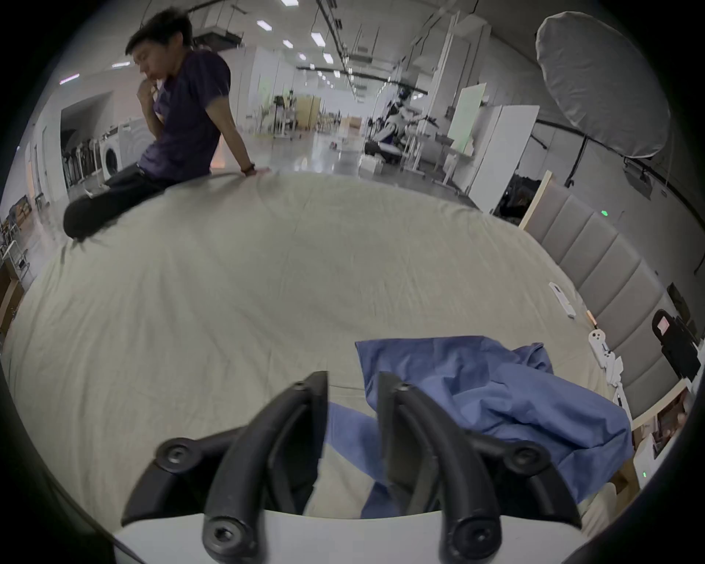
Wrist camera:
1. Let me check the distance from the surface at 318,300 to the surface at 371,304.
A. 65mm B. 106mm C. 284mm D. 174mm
A
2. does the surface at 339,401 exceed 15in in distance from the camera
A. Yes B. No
B
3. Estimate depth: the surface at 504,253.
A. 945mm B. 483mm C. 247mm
B
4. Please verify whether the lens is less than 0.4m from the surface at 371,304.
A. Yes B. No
A
